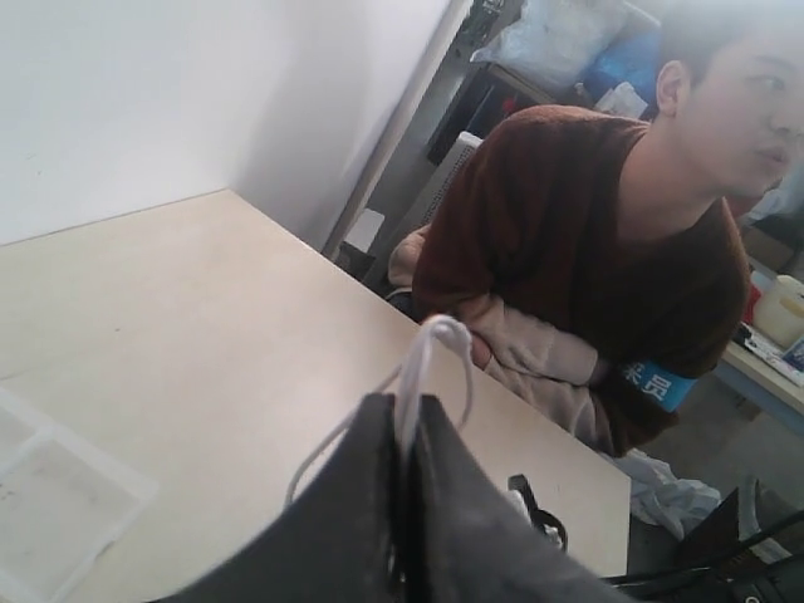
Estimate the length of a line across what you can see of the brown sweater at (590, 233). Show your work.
Actual size ≈ 38.6 cm
Edges: (449, 194), (746, 277)
Apparent size = √((746 - 449)² + (277 - 194)²) = 308 px
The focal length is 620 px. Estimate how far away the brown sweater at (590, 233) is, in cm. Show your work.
Depth = focal length · actual size / apparent size = 620 · 38.6 / 308 = 77.7 cm
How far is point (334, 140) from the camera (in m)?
1.138
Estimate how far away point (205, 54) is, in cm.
68.9
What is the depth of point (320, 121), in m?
1.038
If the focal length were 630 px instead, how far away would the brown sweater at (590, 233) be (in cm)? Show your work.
Depth = focal length · actual size / apparent size = 630 · 38.6 / 308 = 79.0 cm
